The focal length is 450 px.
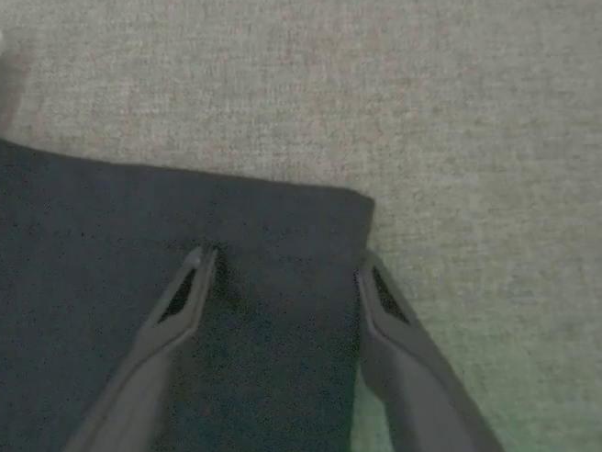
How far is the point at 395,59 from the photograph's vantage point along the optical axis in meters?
0.127

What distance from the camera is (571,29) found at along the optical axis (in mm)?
131

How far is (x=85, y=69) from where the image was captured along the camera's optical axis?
0.432ft

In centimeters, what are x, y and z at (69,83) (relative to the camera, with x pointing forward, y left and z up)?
(13.1, 7.0, 4.3)

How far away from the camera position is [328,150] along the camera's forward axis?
0.389 feet

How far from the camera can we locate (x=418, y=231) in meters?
0.112

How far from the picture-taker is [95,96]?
0.129 meters

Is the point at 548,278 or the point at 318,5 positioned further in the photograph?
the point at 318,5

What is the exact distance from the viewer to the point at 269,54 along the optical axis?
0.128 m

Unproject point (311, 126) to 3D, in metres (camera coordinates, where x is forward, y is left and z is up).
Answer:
(0.121, -0.003, 0.027)

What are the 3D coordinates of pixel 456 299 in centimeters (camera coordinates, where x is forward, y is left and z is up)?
(10.8, -3.6, -1.7)

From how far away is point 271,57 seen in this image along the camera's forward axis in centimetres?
12.8

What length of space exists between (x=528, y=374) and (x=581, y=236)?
37 millimetres

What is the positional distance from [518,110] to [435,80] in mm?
24

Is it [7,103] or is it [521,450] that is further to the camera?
[7,103]

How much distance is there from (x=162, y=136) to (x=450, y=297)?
0.086 metres

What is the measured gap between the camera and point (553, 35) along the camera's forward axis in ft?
0.428

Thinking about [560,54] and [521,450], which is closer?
[521,450]

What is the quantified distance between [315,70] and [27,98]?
8.6 cm

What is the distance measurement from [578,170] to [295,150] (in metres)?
0.073

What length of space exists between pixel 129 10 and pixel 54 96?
0.118ft
